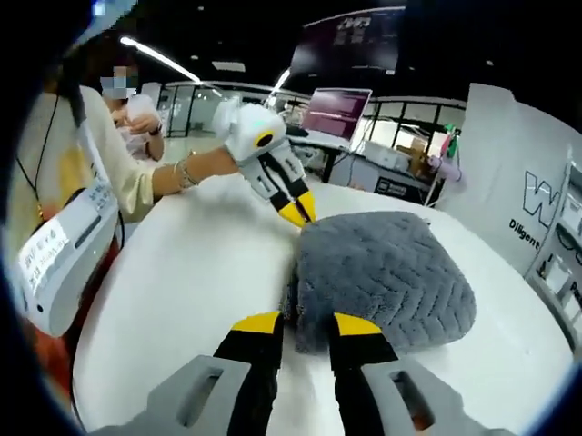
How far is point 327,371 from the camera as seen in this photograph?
4.91 inches

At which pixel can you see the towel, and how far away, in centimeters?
[390,278], 15.4 centimeters

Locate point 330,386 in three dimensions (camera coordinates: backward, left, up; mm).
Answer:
(-112, -22, -127)

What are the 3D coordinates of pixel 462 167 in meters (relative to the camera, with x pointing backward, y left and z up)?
(-1.805, -2.131, 0.788)

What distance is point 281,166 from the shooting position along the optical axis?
272 mm

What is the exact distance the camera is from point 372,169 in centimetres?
209.0

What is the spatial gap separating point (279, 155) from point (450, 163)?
2440 millimetres

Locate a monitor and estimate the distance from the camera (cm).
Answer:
(336,113), 68.0 cm

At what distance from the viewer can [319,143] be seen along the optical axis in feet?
1.927

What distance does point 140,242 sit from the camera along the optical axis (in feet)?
0.624

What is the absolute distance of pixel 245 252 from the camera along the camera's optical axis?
0.778 ft

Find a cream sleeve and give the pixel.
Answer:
(133,186)

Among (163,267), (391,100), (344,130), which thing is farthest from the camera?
(391,100)

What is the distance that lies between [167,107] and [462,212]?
27.961 feet

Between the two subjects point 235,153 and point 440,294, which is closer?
point 440,294

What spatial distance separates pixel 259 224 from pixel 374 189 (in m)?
2.041

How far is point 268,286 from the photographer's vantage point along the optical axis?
0.198m

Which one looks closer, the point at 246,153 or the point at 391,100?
the point at 246,153

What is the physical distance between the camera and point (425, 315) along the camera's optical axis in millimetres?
119

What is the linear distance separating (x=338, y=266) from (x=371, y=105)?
19.712ft
